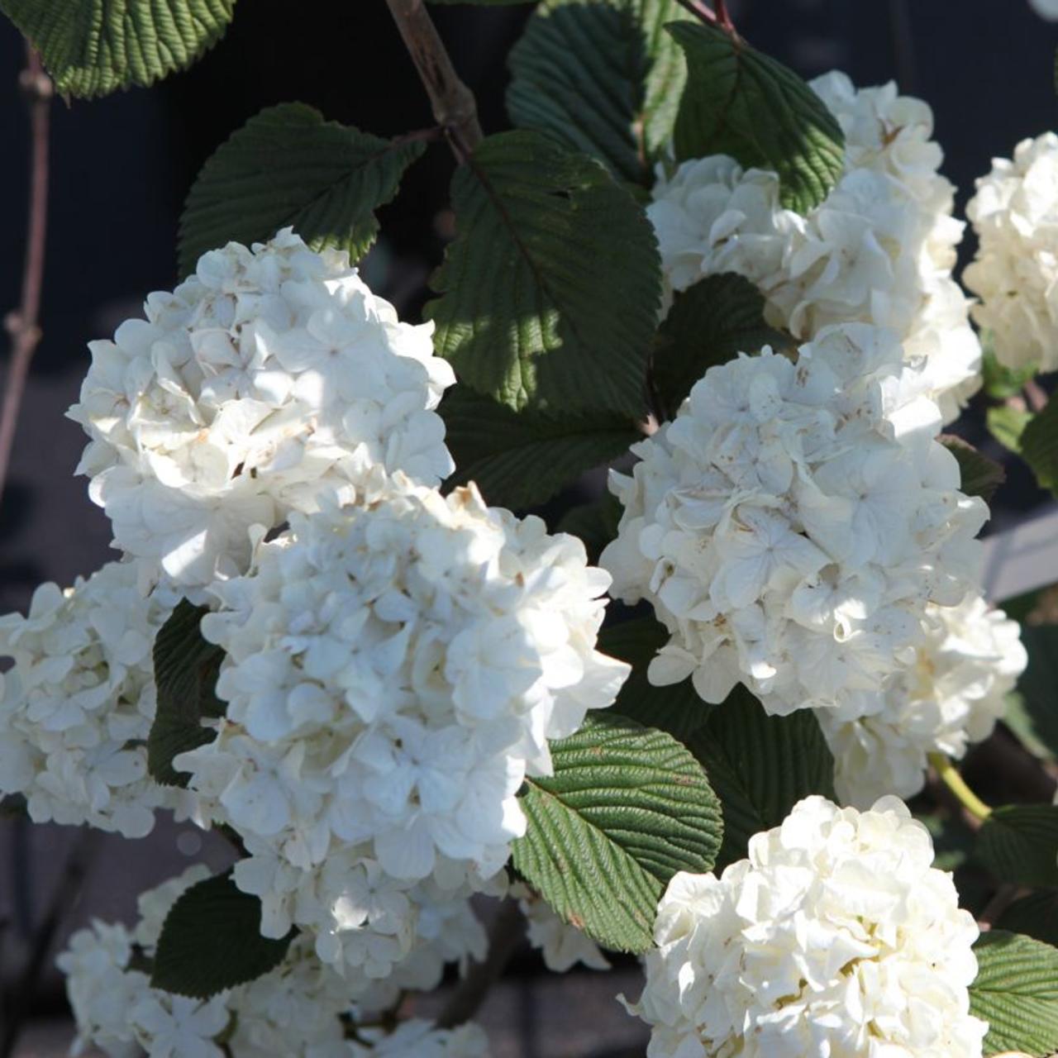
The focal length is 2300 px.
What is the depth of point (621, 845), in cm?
42.0
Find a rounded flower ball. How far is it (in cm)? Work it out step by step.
Location: (395, 703)
Opposite edges: (272, 932), (496, 513)
Apparent size = √((496 − 272)² + (932 − 513)²) = 475 px
Actual size ≈ 7.6 cm
Distance from the camera = focal length × actual size ÷ apparent size = 2300 × 7.6 ÷ 475 = 36.8 cm
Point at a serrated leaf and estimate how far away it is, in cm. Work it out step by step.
Location: (547, 280)
Opposite edges: (513, 132), (577, 410)
Apparent size = √((577 − 513)² + (410 − 132)²) = 285 px
Actual size ≈ 5.6 cm
Distance from the camera = focal length × actual size ÷ apparent size = 2300 × 5.6 ÷ 285 = 45.2 cm
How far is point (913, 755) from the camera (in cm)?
50.8
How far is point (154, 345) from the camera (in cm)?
40.0
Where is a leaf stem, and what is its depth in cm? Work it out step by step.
Location: (959, 786)
Opposite edges: (931, 754), (985, 819)
Apparent size = √((985 − 931)² + (819 − 754)²) = 85 px
Actual size ≈ 2.0 cm
Distance from the camera = focal length × actual size ÷ apparent size = 2300 × 2.0 ÷ 85 = 54.1 cm
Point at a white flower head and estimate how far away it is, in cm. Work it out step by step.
Location: (797, 524)
Opposite edges: (707, 698), (892, 336)
Apparent size = √((892 − 707)² + (698 − 336)²) = 407 px
Actual size ≈ 7.3 cm
Distance from the camera = focal length × actual size ÷ apparent size = 2300 × 7.3 ÷ 407 = 41.3 cm
